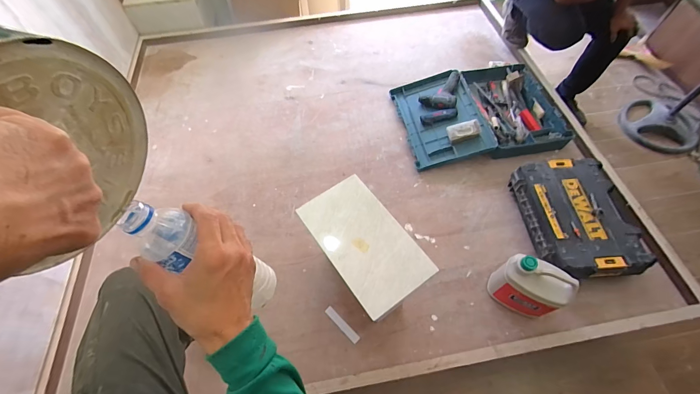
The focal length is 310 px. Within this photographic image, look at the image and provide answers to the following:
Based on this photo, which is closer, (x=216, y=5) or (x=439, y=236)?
(x=439, y=236)

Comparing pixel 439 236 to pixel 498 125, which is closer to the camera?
pixel 439 236

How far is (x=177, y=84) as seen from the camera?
1.60 metres

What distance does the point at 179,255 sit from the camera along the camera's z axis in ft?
1.03

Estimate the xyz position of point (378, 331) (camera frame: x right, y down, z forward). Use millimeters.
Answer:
(88, 419, 979)

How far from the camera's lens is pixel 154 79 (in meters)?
1.60

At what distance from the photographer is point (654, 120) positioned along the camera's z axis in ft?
5.35

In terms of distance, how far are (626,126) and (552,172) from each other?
103.2cm

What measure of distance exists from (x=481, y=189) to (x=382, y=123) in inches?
20.21

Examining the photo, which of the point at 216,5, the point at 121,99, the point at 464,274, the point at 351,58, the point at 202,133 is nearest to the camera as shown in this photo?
the point at 121,99

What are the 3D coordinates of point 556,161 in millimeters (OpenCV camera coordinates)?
(751, -129, 1143)

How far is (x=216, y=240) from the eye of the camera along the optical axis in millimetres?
298

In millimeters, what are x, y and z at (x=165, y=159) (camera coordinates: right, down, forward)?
(-780, -157, 1333)

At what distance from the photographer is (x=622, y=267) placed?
92.7 cm

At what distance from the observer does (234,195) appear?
4.068ft

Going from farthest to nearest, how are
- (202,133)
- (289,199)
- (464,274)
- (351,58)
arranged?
(351,58), (202,133), (289,199), (464,274)

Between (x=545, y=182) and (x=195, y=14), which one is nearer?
(x=545, y=182)

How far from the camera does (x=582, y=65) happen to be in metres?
1.58

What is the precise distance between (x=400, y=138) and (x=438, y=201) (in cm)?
33.9

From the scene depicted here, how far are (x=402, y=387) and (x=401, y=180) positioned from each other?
0.79 metres

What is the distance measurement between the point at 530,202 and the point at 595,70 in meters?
0.97

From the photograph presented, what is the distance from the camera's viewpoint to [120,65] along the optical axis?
1.49 m

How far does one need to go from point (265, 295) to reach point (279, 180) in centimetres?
90.1
